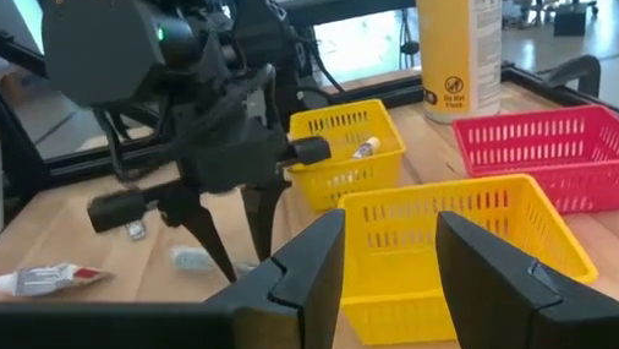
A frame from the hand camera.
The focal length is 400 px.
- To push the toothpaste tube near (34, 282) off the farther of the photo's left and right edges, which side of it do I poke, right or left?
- Left.
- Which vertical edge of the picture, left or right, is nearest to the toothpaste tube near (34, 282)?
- Left.
